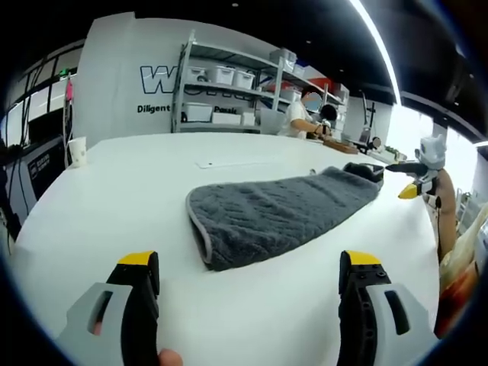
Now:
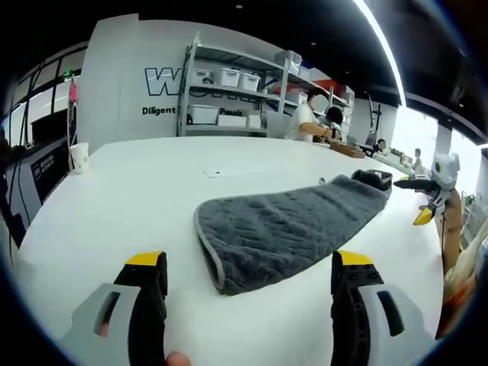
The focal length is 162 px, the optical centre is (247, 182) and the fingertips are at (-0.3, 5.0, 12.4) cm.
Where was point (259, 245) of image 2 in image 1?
[247, 224]
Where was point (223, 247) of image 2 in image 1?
[211, 224]
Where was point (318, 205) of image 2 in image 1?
[307, 192]
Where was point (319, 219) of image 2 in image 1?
[307, 204]
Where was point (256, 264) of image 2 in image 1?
[243, 240]
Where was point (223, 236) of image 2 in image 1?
[213, 216]
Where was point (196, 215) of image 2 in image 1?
[187, 199]
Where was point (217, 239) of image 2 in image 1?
[207, 219]
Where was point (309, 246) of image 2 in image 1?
[296, 227]
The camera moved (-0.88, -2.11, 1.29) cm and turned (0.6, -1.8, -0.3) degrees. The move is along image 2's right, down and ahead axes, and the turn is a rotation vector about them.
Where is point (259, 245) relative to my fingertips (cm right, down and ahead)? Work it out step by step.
Match in image 1: (247, 224)
Lens distortion: too large to triangulate
Depth ~ 19.0 cm
Right of the camera ~ 1.5 cm
Down from the camera ~ 7.7 cm
Offset = (right, down, depth) - fingertips = (1.5, 7.7, 19.0) - (-0.3, 5.0, 12.4) = (1.8, 2.7, 6.6) cm
Would closing now pinch that exact spot? no
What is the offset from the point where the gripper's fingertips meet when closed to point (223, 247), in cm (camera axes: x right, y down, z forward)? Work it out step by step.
Match in image 1: (211, 224)
Lens distortion: too large to triangulate
Depth ~ 16.7 cm
Right of the camera ~ -2.7 cm
Down from the camera ~ 7.1 cm
Offset = (right, down, depth) - fingertips = (-2.7, 7.1, 16.7) - (-0.3, 5.0, 12.4) = (-2.4, 2.1, 4.3) cm
Would closing now pinch that exact spot? no
